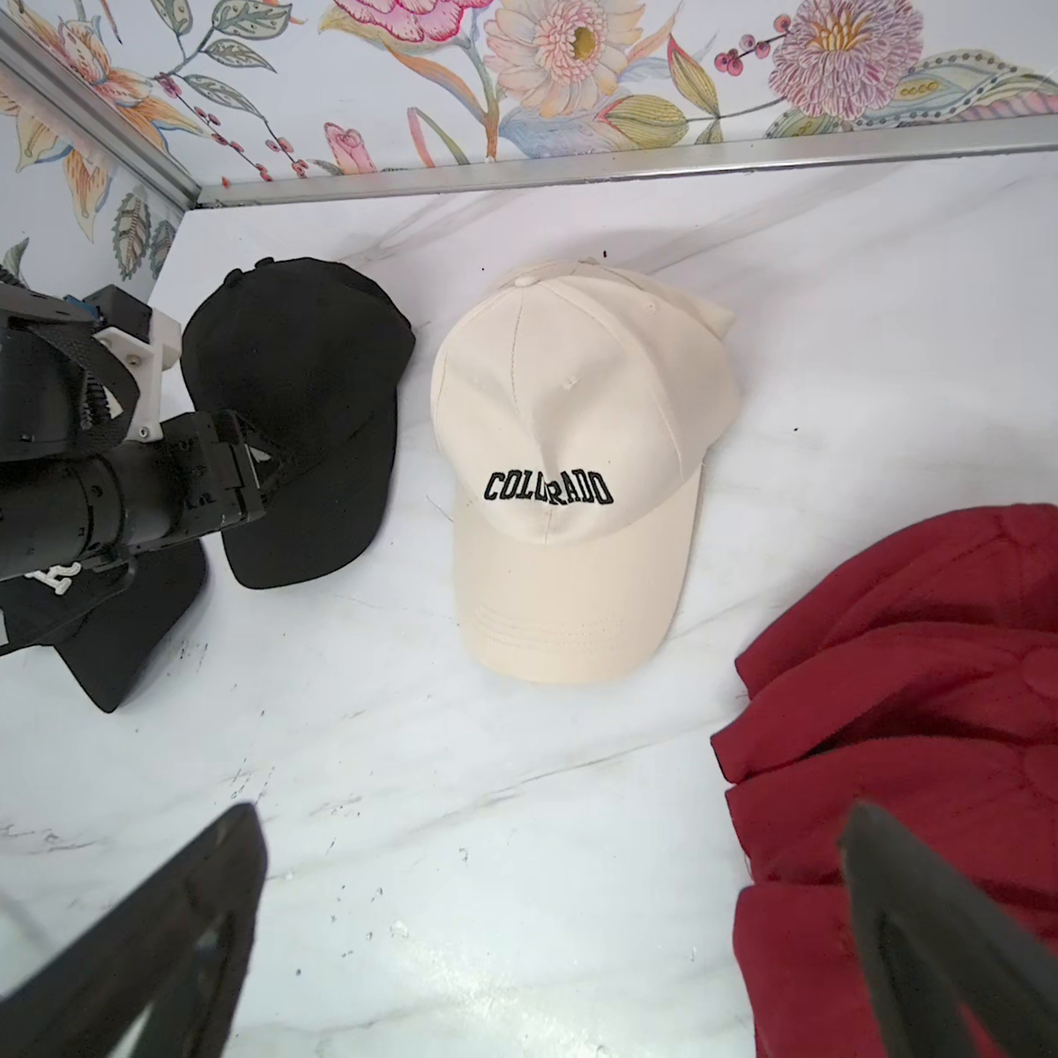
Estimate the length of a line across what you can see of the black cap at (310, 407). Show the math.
Physical size ≈ 23.4 cm
Endpoints: (277, 262), (347, 562)
Size in pixels = sqrt((347 - 277)^2 + (562 - 262)^2) = 308 px
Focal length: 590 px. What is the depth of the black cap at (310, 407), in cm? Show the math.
Depth = focal length * physical size / size in pixels = 590 * 23.4 / 308 = 44.8 cm
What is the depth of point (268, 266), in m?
0.481
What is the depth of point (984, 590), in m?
0.231
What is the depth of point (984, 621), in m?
0.229
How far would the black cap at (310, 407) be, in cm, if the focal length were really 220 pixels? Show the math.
Depth = focal length * physical size / size in pixels = 220 * 23.4 / 308 = 16.7 cm
